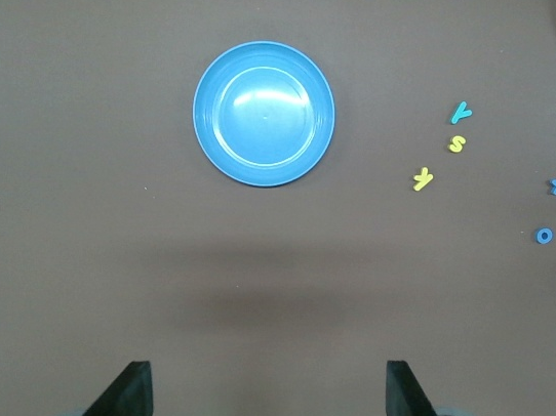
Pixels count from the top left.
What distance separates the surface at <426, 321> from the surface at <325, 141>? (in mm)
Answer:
~336 millimetres.
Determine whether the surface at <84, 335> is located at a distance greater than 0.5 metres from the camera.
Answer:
Yes.
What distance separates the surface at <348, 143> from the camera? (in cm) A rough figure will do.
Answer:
~59 centimetres.
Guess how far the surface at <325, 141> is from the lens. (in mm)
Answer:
~569 millimetres.
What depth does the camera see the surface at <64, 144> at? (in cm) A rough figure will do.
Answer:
~59 centimetres.
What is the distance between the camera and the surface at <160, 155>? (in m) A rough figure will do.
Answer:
~0.59 metres.
